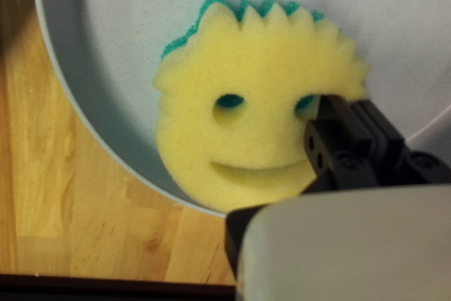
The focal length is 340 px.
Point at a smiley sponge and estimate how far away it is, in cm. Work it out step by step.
Position in the image: (265, 57)
Edge pixels: (187, 193), (306, 10)
Size in the image = √((306 − 187)² + (193 − 10)²) = 218 px
Physical size ≈ 9.4 cm
Depth = focal length × physical size ÷ size in the image = 340 × 9.4 ÷ 218 = 14.7 cm
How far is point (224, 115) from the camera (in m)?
0.153
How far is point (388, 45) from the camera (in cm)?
18.0
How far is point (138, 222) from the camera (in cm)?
23.3
